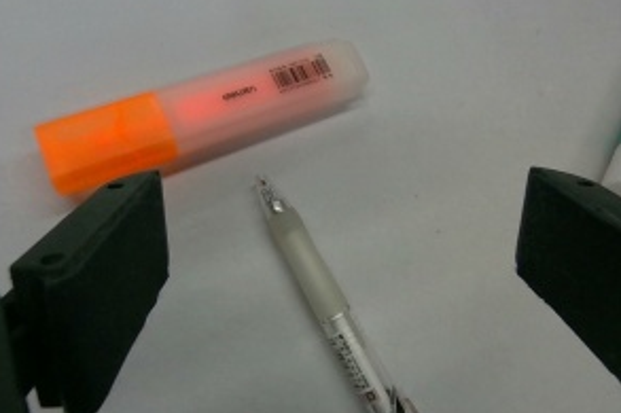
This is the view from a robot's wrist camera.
Measured across, the orange highlighter comes to 3 cm.
Tip to tip, the orange highlighter measures about 12 cm.
Relative to the camera, the orange highlighter sits at a depth of 16 cm.
